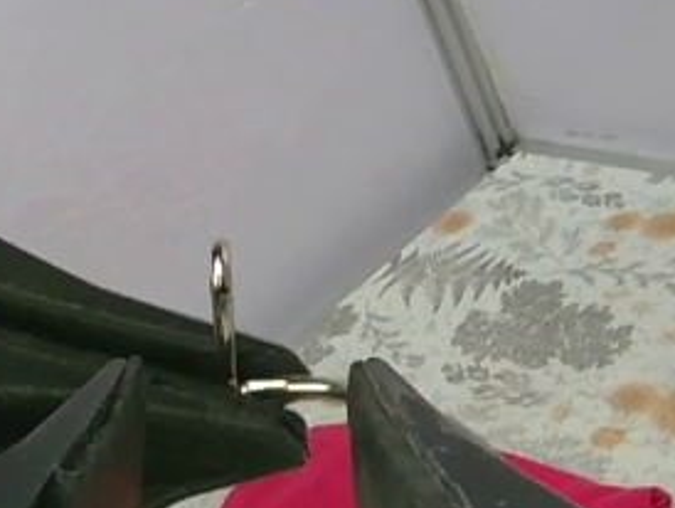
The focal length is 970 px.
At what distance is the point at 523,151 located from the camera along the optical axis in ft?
3.403

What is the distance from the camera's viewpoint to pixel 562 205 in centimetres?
92.4

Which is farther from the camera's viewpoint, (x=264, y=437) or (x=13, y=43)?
(x=13, y=43)

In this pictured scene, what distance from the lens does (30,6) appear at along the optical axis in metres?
0.783

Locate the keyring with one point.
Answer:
(220,304)

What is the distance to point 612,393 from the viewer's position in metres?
0.702

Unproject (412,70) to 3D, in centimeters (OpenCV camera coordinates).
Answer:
(7.7, -19.2, 102.1)

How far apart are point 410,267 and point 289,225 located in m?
0.129

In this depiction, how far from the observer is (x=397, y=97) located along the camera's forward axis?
1019 millimetres

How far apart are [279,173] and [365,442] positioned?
0.833 m

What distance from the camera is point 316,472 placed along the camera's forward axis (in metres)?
0.713

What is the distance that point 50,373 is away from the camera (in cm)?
16.8

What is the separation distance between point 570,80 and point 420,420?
0.895 metres

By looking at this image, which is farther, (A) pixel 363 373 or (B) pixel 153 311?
(B) pixel 153 311

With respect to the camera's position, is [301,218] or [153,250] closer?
[153,250]

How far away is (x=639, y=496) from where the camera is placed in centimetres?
58.1

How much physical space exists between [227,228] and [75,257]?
0.510 feet

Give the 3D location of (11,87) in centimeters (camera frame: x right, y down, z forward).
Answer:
(-27.4, -13.9, 78.8)
